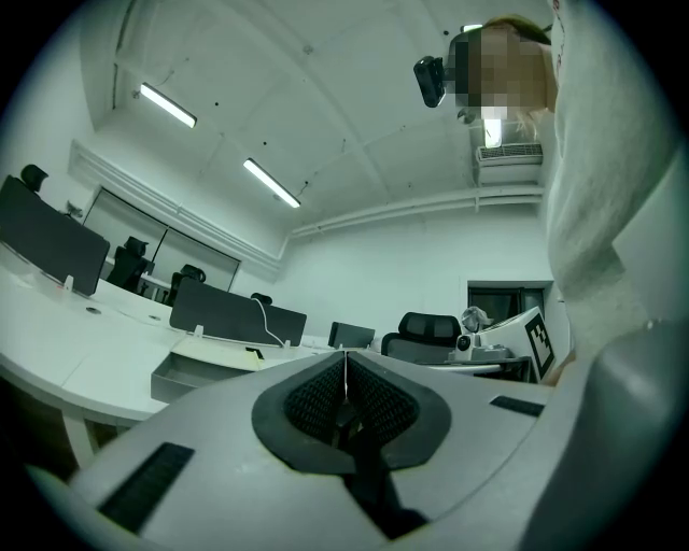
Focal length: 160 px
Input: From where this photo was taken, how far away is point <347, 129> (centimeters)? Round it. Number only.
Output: 179
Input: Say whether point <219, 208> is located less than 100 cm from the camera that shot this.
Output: no
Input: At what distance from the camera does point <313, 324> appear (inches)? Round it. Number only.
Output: 112
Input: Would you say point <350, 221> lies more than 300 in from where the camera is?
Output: no
